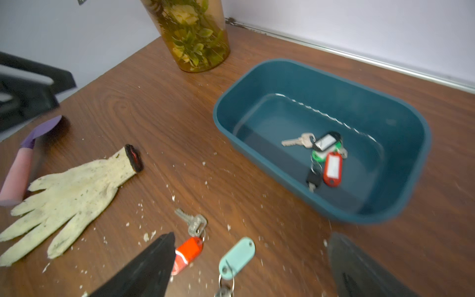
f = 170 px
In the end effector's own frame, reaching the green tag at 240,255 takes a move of 0.2 inches left, 4.5 inches down and 2.7 inches forward.
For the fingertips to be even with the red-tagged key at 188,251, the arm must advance 2.9 inches.
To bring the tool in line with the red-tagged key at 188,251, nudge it left.
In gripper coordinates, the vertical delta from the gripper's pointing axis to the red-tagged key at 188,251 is 4.7 inches down.
